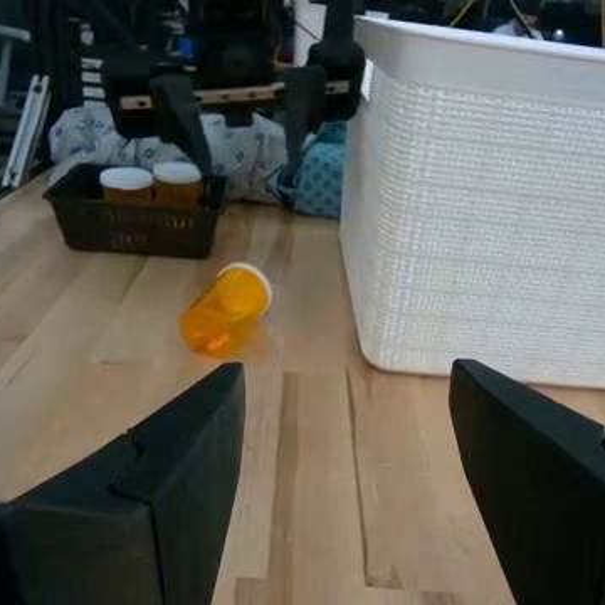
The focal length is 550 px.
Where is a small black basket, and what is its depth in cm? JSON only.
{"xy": [160, 229], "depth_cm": 48.6}
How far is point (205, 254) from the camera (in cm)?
50.7
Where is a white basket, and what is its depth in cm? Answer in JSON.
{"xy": [597, 217], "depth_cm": 32.3}
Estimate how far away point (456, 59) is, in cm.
27.1
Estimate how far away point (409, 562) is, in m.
0.262
